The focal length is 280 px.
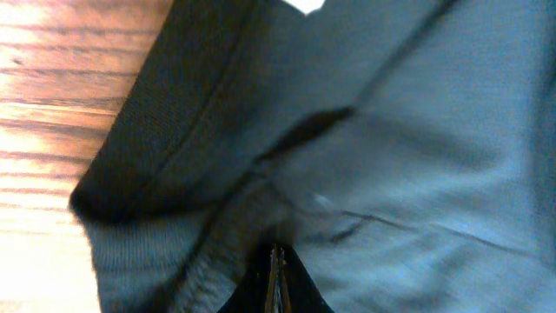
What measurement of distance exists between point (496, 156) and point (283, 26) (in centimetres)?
9.0

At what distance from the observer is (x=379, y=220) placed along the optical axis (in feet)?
0.35

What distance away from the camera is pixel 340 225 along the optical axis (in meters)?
0.10

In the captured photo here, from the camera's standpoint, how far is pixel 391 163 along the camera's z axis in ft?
0.32

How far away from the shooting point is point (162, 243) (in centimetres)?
9.9

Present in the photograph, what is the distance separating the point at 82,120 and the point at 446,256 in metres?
0.14

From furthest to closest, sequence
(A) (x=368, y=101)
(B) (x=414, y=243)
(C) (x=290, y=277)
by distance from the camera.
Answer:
(B) (x=414, y=243) > (A) (x=368, y=101) > (C) (x=290, y=277)

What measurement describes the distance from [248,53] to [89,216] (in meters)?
0.07

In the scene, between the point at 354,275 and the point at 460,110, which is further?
the point at 354,275

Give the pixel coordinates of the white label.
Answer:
(303,6)

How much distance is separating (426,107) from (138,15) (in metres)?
0.09

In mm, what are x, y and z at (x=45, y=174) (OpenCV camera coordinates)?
(-72, 5, 86)

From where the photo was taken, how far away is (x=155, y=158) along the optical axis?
0.09m

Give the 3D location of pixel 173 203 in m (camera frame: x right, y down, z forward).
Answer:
(-0.036, 0.016, 0.094)

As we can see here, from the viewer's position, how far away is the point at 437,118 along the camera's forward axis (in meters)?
0.09

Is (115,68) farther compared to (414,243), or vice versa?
(414,243)

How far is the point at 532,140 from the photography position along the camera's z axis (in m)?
0.10

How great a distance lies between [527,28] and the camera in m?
0.09
